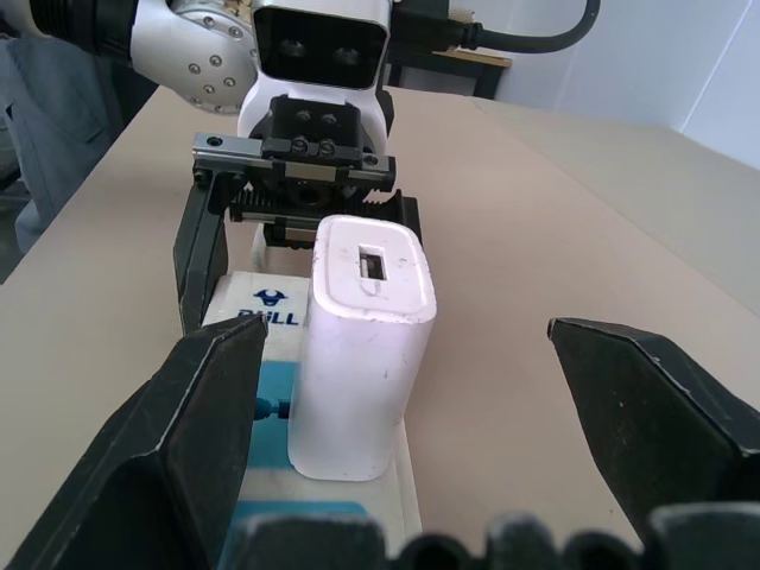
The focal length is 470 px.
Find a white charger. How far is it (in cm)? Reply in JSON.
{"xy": [371, 314], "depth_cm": 9.0}
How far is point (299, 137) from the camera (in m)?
0.160
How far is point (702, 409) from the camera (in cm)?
6.1
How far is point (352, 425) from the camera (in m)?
0.100
